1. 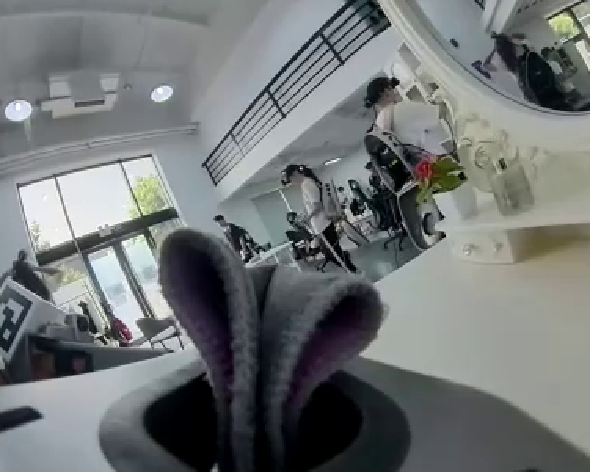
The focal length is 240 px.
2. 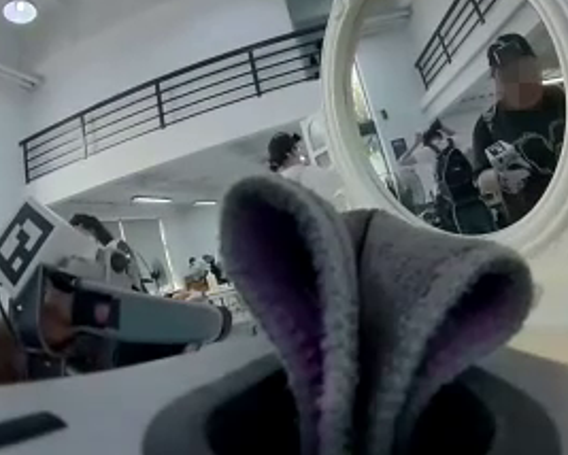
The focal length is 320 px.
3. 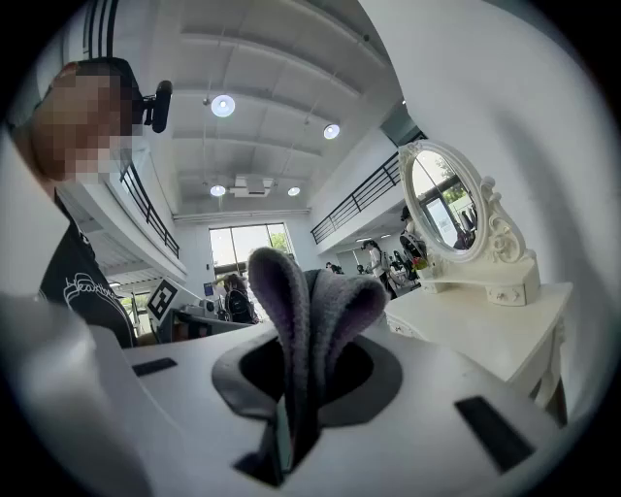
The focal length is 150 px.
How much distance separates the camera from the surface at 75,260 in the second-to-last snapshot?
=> 0.8 feet
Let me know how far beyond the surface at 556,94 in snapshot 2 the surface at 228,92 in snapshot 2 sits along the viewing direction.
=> 13.1 feet
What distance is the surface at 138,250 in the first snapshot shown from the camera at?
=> 15.0 feet
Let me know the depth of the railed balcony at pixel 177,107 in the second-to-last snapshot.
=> 14.6 feet
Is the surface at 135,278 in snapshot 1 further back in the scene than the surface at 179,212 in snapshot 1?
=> no
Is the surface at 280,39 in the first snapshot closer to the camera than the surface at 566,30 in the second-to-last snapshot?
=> no
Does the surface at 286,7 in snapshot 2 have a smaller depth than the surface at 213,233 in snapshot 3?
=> yes
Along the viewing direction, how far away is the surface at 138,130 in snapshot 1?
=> 14.6 feet
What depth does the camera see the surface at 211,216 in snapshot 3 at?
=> 16.3 feet
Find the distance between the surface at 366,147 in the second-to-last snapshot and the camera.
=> 2.3 feet
